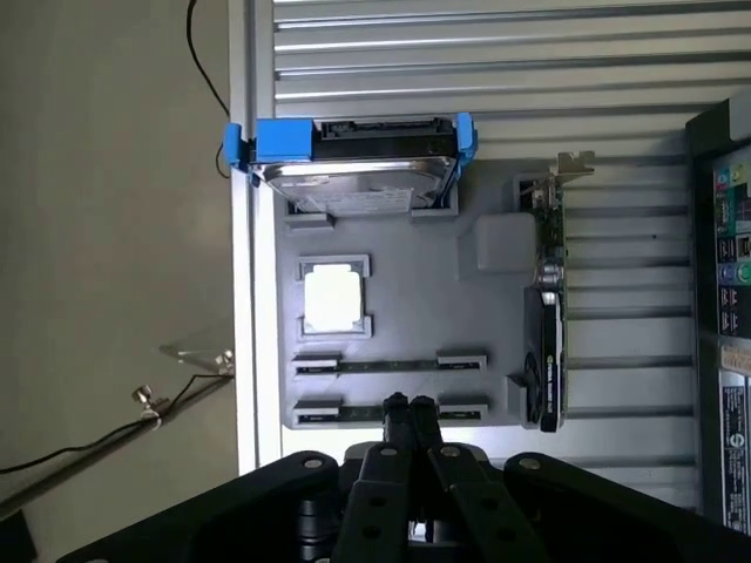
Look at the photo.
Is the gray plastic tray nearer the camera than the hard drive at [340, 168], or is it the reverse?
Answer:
Looks like the hard drive.
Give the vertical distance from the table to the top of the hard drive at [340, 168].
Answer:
It reaches 6.5 inches.
